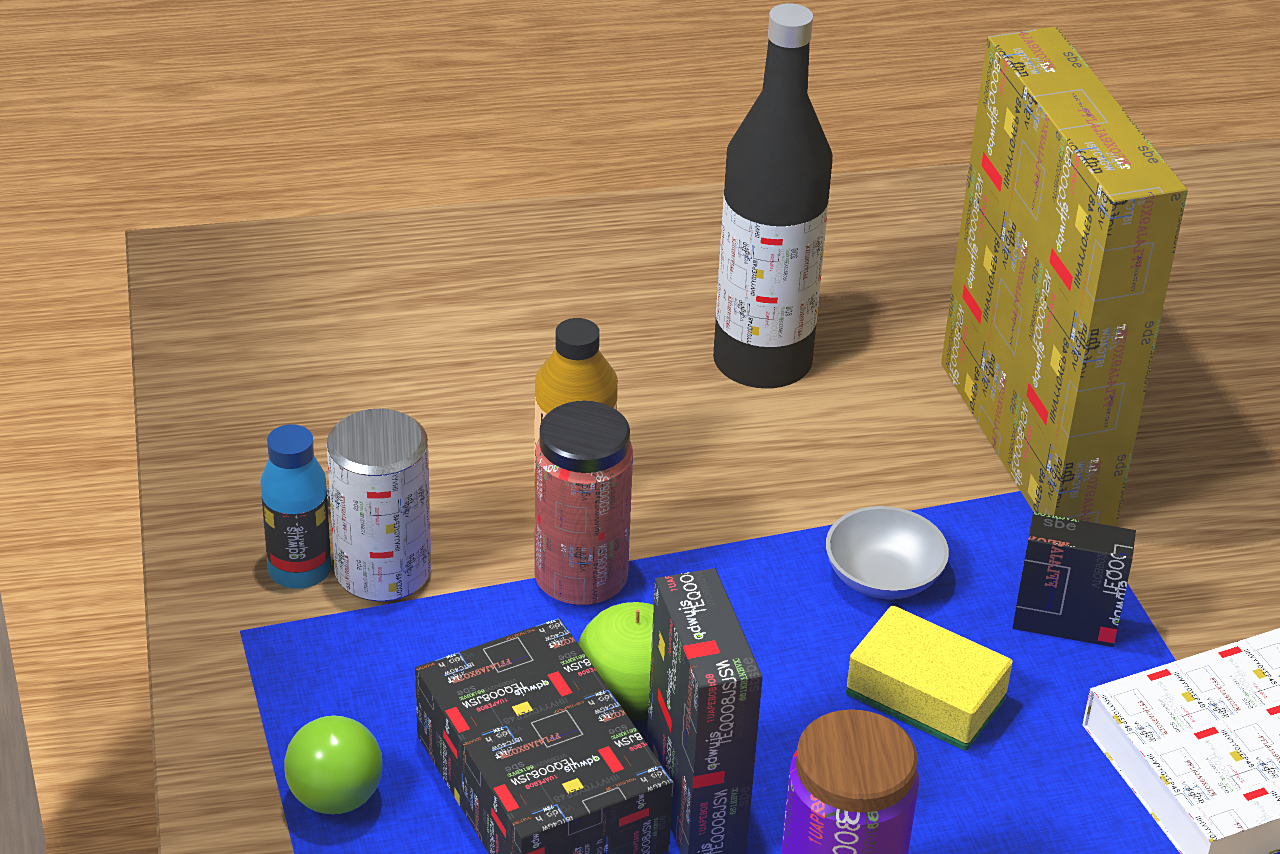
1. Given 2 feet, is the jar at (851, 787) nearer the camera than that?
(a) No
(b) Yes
a
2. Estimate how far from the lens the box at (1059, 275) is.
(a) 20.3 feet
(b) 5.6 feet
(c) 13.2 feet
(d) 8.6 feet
b
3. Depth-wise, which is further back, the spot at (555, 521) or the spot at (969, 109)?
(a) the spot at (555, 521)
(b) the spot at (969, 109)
b
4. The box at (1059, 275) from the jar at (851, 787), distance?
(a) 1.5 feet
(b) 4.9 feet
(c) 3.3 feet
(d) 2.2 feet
a
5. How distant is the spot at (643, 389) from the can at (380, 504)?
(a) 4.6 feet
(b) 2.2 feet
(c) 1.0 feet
c
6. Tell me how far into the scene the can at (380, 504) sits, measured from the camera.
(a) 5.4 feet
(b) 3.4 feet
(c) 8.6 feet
a
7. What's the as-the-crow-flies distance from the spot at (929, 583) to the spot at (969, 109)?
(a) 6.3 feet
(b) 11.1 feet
a
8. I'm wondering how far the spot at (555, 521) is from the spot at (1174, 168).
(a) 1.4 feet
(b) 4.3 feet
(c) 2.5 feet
c
